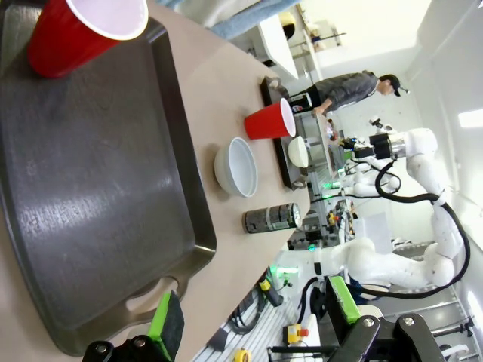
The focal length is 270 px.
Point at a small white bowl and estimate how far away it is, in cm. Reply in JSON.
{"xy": [240, 160], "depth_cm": 53.3}
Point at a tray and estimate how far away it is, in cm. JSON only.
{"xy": [108, 216], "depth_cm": 29.0}
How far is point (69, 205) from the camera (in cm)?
24.7
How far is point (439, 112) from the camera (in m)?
3.066
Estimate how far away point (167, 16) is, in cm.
43.9
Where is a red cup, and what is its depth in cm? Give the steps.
Position in the image: (274, 122)
Endpoints: (268, 107), (271, 138)
Apparent size = sqrt((271 - 268)**2 + (138 - 107)**2) = 31 px
Physical size ~ 7.2 cm
Depth = focal length * physical size / apparent size = 270 * 7.2 / 31 = 62.7 cm
